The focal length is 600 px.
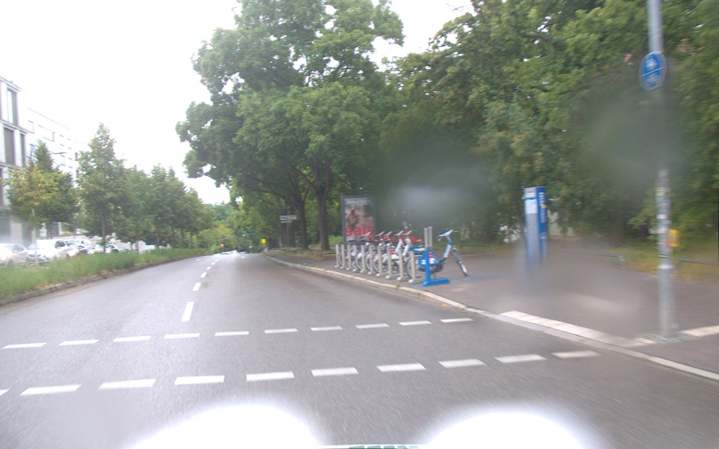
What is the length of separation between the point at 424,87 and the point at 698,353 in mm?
19365

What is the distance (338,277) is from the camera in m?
18.5

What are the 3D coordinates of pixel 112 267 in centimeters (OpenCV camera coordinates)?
(-1080, 189, 2579)

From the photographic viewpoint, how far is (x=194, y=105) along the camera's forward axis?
30.4 meters

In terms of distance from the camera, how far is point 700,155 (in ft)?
40.2

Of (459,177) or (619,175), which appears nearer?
(619,175)

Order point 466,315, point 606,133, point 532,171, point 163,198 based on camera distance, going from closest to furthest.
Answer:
point 466,315, point 532,171, point 606,133, point 163,198

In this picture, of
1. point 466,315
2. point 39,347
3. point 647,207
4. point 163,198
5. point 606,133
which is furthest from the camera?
point 163,198

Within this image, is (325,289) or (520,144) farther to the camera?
(520,144)

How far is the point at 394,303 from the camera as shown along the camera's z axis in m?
11.6

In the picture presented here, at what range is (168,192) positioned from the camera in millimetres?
48386

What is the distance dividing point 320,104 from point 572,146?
11.1 metres

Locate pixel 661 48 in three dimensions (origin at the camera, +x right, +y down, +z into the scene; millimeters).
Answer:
(3565, -1973, 7269)

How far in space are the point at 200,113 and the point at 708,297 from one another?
80.5 ft

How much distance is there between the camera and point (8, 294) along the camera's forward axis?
14.8 meters

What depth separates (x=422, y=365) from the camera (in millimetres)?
6583

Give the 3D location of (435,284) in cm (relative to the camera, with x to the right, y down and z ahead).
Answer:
(154, 133, 1322)

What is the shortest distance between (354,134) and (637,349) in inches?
736

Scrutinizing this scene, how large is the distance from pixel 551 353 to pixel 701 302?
143 inches

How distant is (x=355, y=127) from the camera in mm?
24431

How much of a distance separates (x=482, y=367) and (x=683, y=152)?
9847 mm

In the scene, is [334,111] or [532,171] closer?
[532,171]

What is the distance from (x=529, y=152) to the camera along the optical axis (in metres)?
18.0
